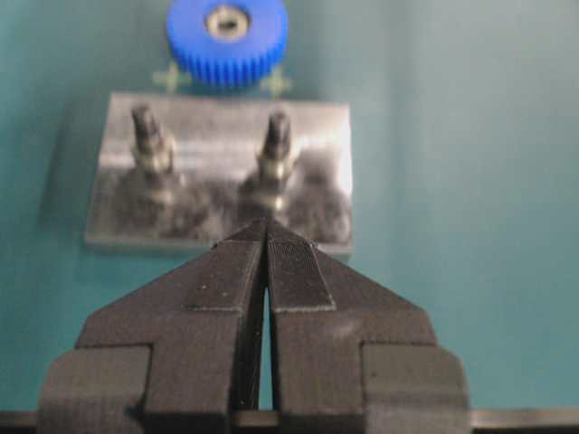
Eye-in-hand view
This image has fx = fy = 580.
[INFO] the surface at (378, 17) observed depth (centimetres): 41.7
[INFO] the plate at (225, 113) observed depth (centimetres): 35.1
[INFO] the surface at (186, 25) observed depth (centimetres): 38.0
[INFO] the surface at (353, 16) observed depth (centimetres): 41.7
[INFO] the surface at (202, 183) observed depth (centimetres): 32.9
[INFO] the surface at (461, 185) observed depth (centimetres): 35.9
